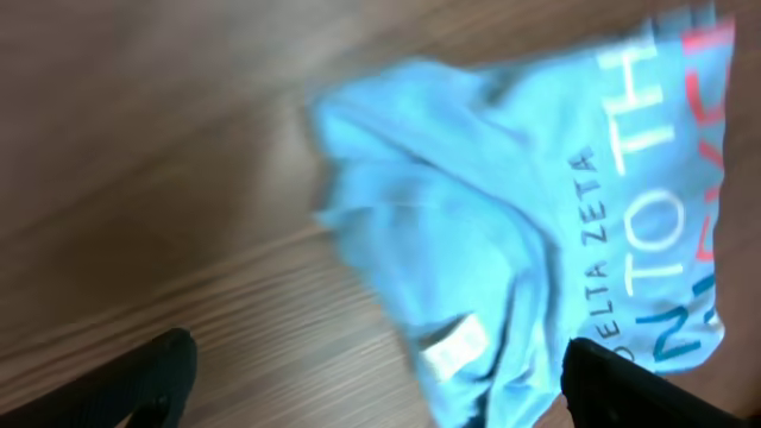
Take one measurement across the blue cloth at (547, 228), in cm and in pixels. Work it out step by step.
Real span ≈ 21.7 cm
Edge pixels: (350, 265), (715, 197)
Span in pixels = √((715 - 350)² + (265 - 197)²) = 371 px
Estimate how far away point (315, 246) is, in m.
0.213
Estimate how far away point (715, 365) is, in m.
0.356
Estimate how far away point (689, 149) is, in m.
0.214
